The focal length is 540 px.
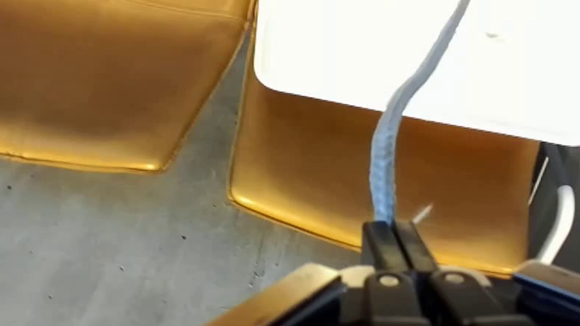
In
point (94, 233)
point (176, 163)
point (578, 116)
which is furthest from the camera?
point (176, 163)

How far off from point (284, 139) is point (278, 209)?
3.77 inches

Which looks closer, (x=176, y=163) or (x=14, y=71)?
(x=14, y=71)

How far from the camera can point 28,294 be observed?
2.036 feet

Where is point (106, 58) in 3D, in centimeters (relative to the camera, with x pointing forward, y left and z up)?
(69.8, 23.1, 13.0)

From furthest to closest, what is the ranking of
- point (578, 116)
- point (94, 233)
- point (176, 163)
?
point (176, 163)
point (94, 233)
point (578, 116)

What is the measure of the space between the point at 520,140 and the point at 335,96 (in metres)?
0.27

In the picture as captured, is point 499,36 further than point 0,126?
Yes

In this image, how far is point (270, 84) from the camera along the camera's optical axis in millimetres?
617

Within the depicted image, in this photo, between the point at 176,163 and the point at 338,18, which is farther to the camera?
the point at 176,163

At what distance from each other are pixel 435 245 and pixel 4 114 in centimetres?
51.7

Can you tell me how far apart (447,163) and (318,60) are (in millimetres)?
207

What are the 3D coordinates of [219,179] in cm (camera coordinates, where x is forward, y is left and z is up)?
(79.3, 10.3, -2.4)

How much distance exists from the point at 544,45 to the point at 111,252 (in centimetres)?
60.5

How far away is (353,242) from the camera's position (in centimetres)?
62.3

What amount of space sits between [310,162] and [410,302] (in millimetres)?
547

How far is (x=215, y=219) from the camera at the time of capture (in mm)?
736

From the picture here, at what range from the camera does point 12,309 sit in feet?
1.98

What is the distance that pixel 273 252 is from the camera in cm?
70.8

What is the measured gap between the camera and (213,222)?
0.73 metres

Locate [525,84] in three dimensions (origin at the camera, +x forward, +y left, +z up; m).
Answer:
(0.679, -0.294, 0.097)

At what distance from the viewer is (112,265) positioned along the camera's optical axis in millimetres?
663

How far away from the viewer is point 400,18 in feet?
2.30
